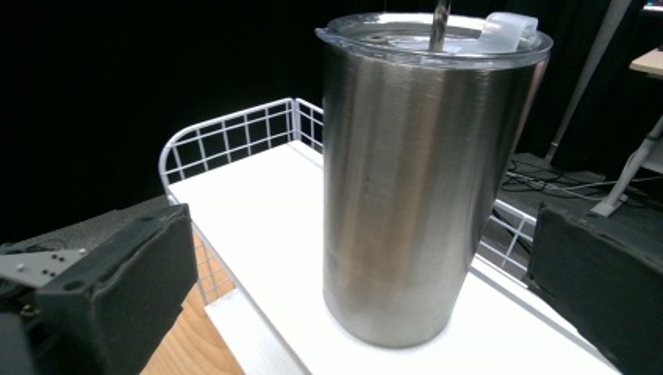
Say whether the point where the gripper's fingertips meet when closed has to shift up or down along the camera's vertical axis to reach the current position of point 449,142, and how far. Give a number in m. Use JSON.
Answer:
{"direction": "up", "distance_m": 0.022}

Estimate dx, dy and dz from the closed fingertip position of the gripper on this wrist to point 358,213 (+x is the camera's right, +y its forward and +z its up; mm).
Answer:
(3, 37, -5)

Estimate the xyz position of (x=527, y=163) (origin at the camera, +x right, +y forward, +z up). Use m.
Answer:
(1.111, 1.909, 0.135)

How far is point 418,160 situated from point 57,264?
407mm

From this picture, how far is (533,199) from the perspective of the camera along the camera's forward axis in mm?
1638

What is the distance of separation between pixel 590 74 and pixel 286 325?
2.019 m

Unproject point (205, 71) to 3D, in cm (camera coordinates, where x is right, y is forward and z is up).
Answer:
(-46.9, 126.9, 43.5)

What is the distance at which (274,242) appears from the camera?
0.268 meters

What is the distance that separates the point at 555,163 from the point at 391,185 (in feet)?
6.688

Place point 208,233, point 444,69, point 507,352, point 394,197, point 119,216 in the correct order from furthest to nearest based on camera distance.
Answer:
1. point 119,216
2. point 208,233
3. point 507,352
4. point 394,197
5. point 444,69

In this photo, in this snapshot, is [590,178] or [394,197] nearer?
[394,197]

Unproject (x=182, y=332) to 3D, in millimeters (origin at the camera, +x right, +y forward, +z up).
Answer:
(-186, 422, -181)

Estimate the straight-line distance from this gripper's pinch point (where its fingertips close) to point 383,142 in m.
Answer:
0.029

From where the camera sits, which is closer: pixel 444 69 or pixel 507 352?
pixel 444 69

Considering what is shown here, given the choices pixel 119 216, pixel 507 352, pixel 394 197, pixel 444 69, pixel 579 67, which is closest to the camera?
pixel 444 69

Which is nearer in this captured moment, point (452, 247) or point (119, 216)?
point (452, 247)

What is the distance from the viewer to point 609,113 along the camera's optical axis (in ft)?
5.073

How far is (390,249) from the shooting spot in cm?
15.1

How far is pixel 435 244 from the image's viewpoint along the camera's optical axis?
0.147 m

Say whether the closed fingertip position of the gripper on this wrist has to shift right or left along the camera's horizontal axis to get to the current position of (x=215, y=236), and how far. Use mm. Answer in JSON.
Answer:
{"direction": "left", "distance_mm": 102}

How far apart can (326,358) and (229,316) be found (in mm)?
273

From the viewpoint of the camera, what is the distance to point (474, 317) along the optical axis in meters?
0.214

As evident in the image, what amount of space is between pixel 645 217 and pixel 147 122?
2.078 m

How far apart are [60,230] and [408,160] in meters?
1.549

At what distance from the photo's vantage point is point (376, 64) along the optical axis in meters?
0.114

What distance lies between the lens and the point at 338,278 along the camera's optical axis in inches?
7.30

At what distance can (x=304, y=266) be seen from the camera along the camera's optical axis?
24.8 cm
